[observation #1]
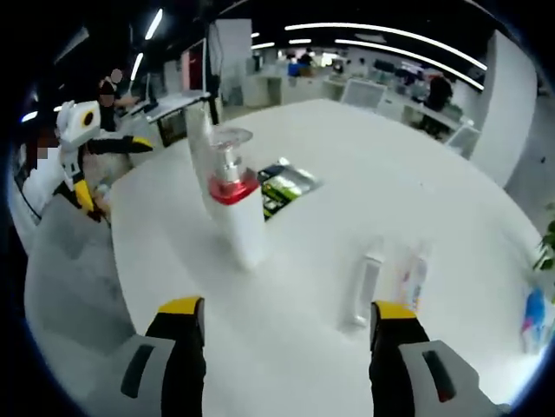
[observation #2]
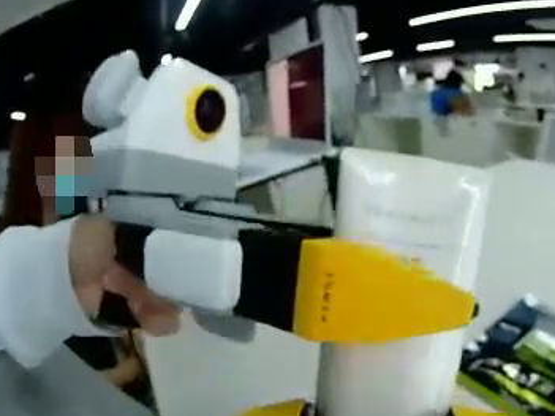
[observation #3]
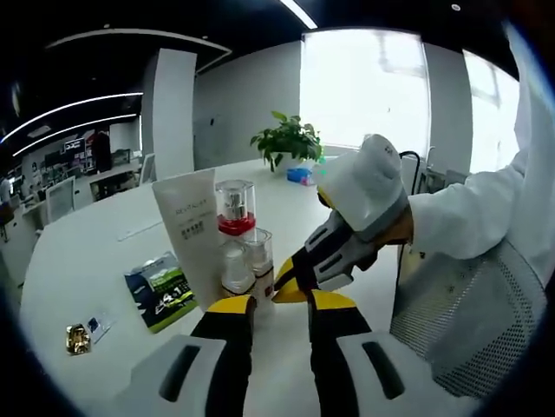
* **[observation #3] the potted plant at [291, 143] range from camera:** 0.920 m
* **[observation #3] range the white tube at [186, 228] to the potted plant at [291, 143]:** 0.867 m
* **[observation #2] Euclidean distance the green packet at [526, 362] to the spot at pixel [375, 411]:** 0.252 m
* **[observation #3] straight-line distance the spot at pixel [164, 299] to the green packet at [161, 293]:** 0.015 m
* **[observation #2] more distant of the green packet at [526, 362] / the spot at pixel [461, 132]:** The spot at pixel [461, 132]
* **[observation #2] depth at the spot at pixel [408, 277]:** 0.078 m
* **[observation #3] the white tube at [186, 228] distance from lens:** 0.139 m
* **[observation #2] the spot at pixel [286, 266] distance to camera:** 0.090 m
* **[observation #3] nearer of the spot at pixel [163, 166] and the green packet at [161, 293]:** The green packet at [161, 293]
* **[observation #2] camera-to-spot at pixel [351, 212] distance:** 0.086 m
